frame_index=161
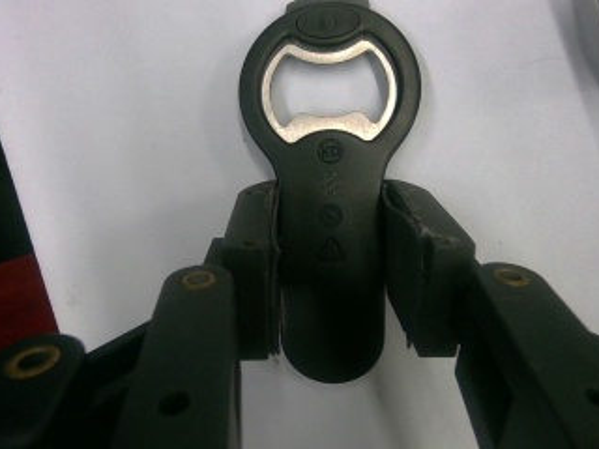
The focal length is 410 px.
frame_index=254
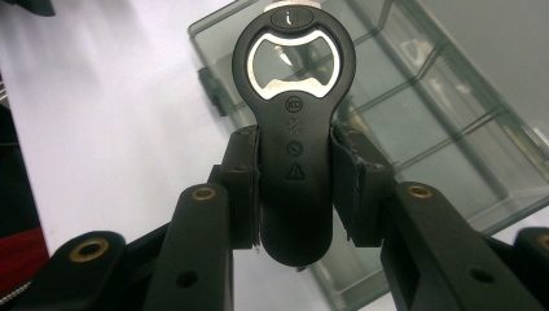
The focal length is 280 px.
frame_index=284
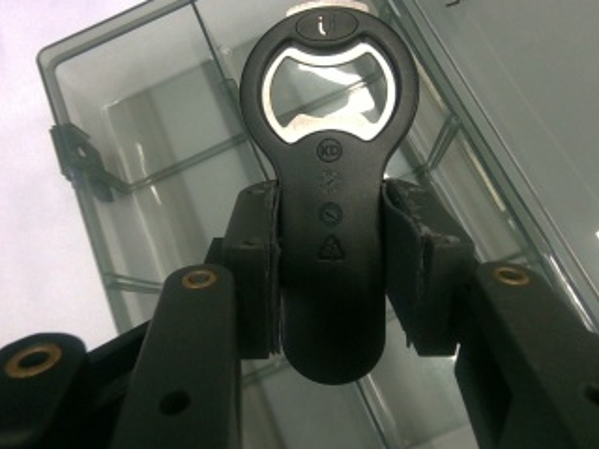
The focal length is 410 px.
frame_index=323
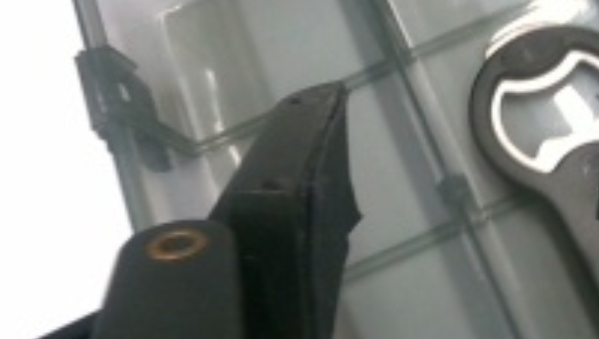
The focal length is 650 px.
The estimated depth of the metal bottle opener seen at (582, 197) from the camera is 6in.
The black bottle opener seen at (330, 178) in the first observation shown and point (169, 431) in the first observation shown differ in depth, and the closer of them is point (169, 431) in the first observation shown.
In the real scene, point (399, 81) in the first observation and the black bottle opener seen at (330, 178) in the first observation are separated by 1in, point to point.
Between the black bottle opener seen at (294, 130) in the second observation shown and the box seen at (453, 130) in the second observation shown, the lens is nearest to the black bottle opener.
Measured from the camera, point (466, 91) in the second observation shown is 8in away.
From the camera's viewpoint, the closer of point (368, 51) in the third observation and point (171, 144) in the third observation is point (368, 51) in the third observation.
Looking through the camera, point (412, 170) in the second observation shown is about 7in away.
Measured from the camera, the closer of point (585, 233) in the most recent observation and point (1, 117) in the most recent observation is point (585, 233) in the most recent observation.
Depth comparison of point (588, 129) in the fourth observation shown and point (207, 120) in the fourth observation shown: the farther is point (207, 120) in the fourth observation shown.
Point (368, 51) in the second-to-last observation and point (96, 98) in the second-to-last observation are 6in apart.
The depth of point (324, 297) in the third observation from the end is 7in.
